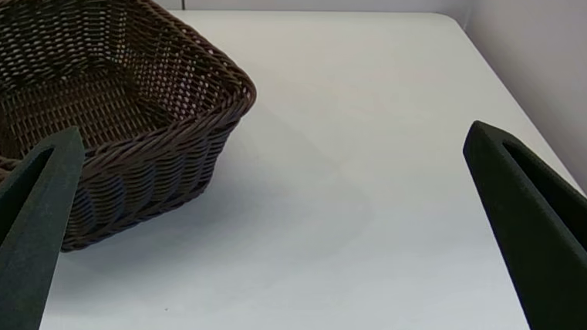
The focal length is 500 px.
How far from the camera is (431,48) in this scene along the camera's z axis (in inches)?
25.92

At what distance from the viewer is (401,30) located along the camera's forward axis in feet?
2.274

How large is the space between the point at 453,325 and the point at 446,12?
0.526 metres

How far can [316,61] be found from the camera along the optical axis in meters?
0.612

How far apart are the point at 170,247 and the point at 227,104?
11.9 cm

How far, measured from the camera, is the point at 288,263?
37.5cm

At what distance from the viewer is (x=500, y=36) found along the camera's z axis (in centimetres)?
67.1

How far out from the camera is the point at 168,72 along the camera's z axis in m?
0.453

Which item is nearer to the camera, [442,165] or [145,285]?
[145,285]

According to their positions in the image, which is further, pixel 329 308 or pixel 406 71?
pixel 406 71

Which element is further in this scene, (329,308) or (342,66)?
(342,66)

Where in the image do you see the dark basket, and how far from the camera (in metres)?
(88, 88), 0.499 metres

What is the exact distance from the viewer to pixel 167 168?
34.3 cm

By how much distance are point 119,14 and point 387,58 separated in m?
0.323

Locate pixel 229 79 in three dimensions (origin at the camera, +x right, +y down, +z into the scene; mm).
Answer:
(-51, -66, 385)

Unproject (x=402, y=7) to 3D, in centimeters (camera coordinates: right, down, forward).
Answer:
(15.2, -22.5, 73.2)

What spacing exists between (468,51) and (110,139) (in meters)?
0.459

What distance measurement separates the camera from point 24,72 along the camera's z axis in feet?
1.575
